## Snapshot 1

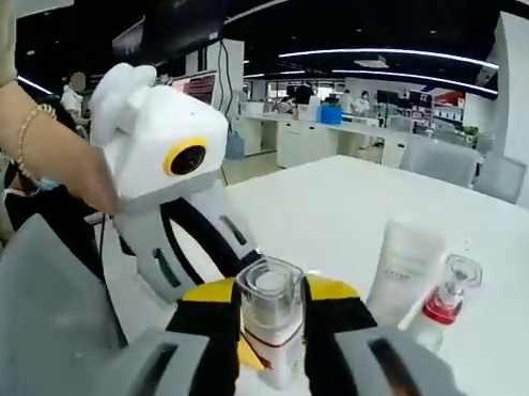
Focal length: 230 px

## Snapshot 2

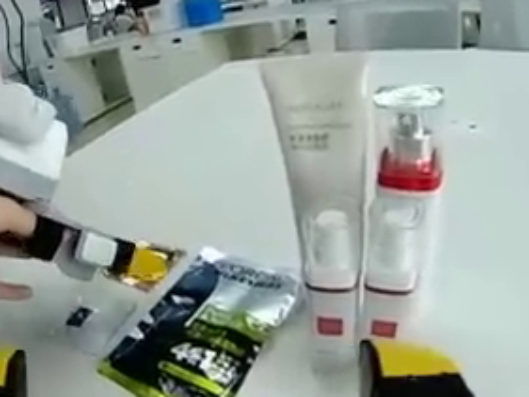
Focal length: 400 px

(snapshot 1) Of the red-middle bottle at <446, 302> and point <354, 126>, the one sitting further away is point <354, 126>.
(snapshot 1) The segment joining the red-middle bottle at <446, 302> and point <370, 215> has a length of forty-four centimetres.
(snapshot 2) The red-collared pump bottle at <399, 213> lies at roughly nineteen centimetres from the camera.
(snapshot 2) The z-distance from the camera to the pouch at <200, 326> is twenty-nine centimetres.
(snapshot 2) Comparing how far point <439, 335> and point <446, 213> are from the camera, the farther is point <446, 213>.
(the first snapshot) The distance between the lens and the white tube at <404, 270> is sixteen centimetres.
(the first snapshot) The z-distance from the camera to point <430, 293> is fourteen centimetres.
